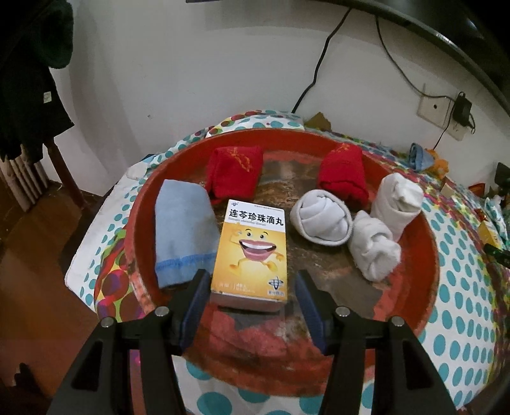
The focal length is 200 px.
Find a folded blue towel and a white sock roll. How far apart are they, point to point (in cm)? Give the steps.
Folded blue towel: pixel (181, 233), depth ≈ 14.9 cm
White sock roll: pixel (322, 222), depth ≈ 16.1 cm
Offset in the image plane ≈ 11.6 cm
Depth offset = 16.1 - 14.9 = 1.2 cm
Distance = √(offset in the image plane² + depth offset²) = √(11.6² + 1.2²) = 11.7 cm
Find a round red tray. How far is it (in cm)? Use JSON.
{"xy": [255, 367], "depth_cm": 10.8}
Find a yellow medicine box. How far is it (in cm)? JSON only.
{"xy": [251, 249], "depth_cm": 14.2}
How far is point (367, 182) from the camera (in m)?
0.257
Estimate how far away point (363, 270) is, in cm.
15.5
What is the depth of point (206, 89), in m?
0.412
